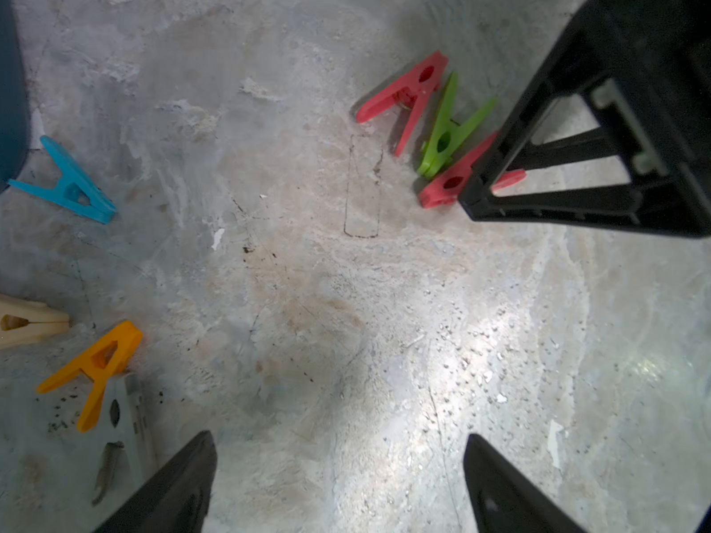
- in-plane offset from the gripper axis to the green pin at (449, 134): right by 5.9 centimeters; up by 7.7 centimeters
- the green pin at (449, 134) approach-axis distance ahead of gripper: 11.1 centimeters
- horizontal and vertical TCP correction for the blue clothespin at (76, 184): left by 13.1 centimeters; up by 5.7 centimeters
